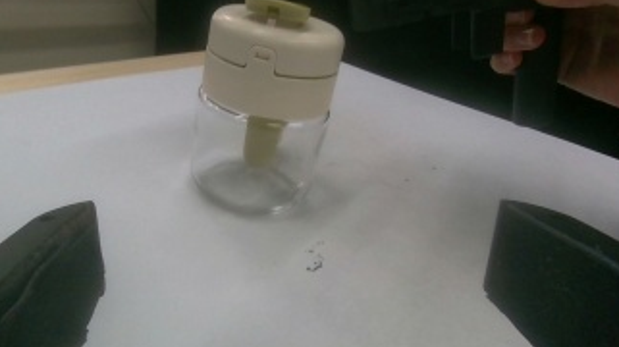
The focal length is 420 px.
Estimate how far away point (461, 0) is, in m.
0.23
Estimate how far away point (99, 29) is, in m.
1.64
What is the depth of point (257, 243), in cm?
25.3
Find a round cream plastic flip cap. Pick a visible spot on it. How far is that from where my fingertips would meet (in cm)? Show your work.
Where the fingertips would meet: pixel (288, 218), depth ≈ 11.4 cm
Round cream plastic flip cap: pixel (274, 47), depth ≈ 21.4 cm
Forward = object depth − fingertip depth = 21.4 − 11.4 = 10.0 cm
Right of the fingertips ≈ 0.2 cm
Down from the fingertips ≈ -8.1 cm
Distance = √(forward² + right² + down²) = √(10.0² + 0.2² + (-8.1)²) = 12.9 cm
